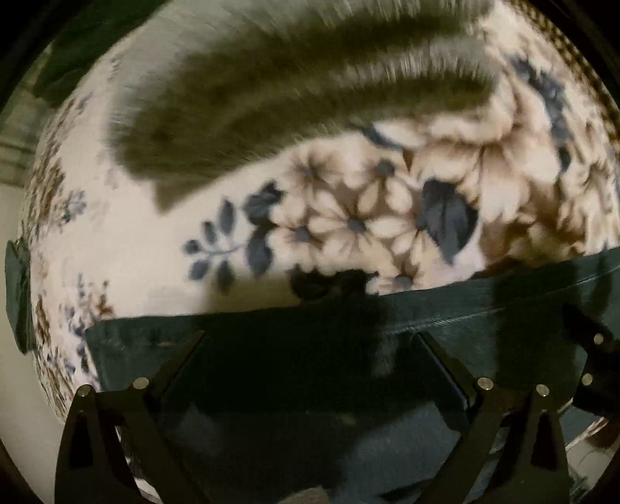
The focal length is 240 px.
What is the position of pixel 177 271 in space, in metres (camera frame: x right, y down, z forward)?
(-0.118, 0.008, 0.185)

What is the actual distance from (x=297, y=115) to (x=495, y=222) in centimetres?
15.7

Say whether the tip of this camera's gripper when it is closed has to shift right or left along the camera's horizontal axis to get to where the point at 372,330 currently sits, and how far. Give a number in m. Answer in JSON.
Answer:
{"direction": "right", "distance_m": 0.039}

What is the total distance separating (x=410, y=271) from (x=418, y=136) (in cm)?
9.6

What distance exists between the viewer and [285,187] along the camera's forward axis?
16.3 centimetres

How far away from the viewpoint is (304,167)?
0.159 metres

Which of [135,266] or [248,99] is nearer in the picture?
[248,99]

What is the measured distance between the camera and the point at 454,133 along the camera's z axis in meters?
0.133

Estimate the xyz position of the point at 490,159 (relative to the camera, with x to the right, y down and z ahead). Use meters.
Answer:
(0.132, -0.076, 0.127)

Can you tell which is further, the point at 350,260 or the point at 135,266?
the point at 135,266

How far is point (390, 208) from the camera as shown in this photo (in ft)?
0.485

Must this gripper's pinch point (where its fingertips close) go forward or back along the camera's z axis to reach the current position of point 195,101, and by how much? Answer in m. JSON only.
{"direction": "back", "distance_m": 0.025}

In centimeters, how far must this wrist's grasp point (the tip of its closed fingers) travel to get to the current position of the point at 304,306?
3.2

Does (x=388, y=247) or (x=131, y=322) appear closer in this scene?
(x=388, y=247)

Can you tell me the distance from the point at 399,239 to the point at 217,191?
14.2cm

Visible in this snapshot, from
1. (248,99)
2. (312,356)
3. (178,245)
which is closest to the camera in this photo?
(248,99)

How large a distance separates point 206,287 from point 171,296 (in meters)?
0.044

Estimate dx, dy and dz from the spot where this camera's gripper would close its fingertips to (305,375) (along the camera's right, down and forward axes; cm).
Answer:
(-0.4, 3.9, 1.3)

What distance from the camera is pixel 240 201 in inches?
6.70

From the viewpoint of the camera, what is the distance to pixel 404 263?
0.147 meters

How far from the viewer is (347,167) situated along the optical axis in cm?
15.3

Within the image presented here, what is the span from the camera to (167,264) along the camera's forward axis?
187mm

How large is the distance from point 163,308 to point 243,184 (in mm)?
137

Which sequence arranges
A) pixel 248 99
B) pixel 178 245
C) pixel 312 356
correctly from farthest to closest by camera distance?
1. pixel 178 245
2. pixel 312 356
3. pixel 248 99

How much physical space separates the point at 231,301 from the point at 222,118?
0.435 feet

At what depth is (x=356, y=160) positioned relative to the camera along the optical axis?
5.96 inches

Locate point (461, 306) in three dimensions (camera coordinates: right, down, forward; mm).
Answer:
(103, 30, 138)
